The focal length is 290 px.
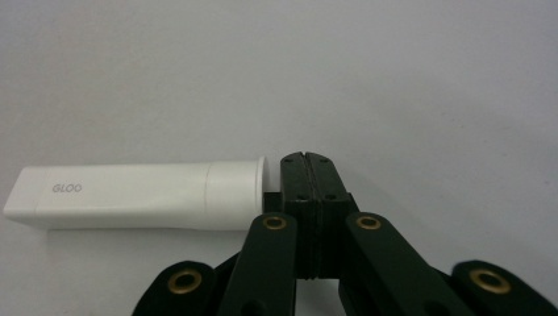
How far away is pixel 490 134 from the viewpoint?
0.123 m

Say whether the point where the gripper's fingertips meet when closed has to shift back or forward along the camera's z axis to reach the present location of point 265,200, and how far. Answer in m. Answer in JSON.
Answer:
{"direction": "back", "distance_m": 0.026}

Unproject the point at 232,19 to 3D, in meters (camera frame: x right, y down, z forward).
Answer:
(-0.027, -0.083, 0.169)

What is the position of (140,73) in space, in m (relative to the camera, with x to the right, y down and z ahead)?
(-0.073, -0.045, 0.150)

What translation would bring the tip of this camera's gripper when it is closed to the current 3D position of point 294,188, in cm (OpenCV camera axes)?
(-0.4, 0.0, -3.2)

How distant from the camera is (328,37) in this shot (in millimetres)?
158

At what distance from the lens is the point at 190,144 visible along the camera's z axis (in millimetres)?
127

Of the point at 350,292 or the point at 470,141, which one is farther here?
the point at 470,141

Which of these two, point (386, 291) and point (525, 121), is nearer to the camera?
point (386, 291)

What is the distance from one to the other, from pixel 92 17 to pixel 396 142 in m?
0.192

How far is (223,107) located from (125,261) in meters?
0.076

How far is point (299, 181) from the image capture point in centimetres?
8.4

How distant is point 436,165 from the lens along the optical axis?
0.117m

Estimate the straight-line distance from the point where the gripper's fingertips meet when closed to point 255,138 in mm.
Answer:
29

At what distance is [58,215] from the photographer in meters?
0.104

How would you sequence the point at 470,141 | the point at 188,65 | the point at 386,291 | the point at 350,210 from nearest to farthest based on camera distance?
the point at 386,291 < the point at 350,210 < the point at 470,141 < the point at 188,65

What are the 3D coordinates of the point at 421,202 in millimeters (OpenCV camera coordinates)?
(56, 17, 110)

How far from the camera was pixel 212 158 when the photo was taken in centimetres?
12.3

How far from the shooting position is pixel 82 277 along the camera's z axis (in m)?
0.101

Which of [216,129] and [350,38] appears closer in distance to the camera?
[216,129]

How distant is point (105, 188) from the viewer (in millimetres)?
106

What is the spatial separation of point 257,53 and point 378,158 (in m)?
0.085

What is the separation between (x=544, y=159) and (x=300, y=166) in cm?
10.5

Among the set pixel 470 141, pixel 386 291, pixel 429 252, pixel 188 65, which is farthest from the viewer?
pixel 188 65

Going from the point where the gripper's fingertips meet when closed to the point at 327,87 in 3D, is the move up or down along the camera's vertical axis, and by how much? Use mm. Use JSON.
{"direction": "up", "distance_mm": 43}

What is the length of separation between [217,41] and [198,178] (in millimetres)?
92
